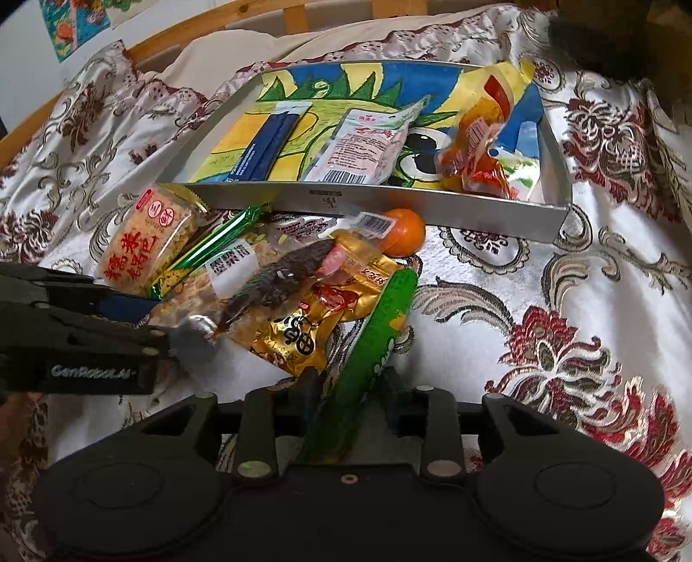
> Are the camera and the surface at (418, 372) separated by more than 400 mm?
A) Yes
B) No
B
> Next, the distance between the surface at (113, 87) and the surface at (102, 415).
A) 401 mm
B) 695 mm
B
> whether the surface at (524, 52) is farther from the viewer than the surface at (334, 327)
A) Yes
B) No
A
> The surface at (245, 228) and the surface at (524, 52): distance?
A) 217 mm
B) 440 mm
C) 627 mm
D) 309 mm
B
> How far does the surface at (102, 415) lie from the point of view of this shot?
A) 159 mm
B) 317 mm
A
